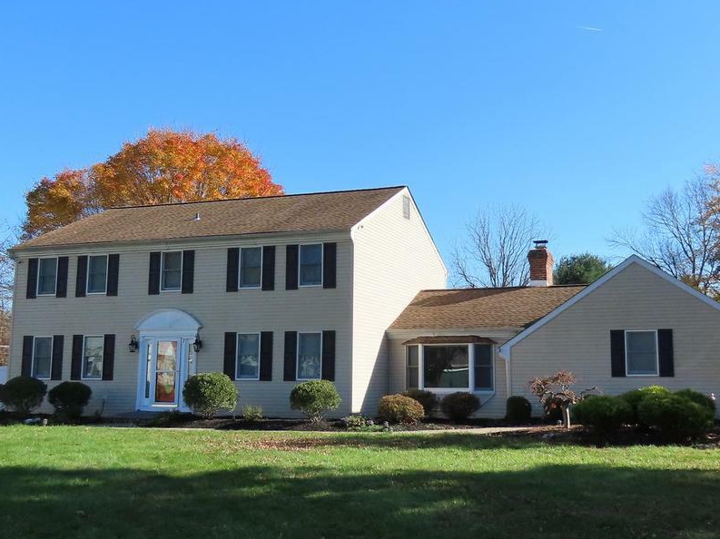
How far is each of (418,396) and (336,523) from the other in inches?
602

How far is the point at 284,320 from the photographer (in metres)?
23.2

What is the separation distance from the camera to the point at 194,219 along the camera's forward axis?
2663cm

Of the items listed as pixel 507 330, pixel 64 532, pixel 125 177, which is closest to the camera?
pixel 64 532

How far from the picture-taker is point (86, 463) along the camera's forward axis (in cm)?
1058

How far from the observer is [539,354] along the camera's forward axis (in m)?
20.9

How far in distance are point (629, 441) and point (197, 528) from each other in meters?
10.7

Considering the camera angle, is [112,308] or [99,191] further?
[99,191]

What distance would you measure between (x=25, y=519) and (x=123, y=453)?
465cm

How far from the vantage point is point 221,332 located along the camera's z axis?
2393cm

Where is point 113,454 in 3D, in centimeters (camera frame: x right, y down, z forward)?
(-377, 286, 1166)

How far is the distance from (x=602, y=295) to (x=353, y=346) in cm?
747

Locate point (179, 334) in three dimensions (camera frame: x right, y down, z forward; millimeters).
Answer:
(-5799, 2113, 24291)

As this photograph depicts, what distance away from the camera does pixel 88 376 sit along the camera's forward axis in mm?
25417

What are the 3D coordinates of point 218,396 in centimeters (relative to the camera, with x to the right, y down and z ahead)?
(-401, 364, 2139)

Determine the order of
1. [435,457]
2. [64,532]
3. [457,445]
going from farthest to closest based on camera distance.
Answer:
[457,445] → [435,457] → [64,532]

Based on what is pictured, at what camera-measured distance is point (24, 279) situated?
27.1 m

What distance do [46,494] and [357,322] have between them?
1458cm

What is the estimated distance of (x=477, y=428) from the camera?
18.8 m

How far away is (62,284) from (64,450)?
15.8m

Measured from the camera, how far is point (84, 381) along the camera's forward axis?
2541 centimetres

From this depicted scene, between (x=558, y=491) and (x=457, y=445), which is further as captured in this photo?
(x=457, y=445)

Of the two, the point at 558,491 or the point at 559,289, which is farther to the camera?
the point at 559,289
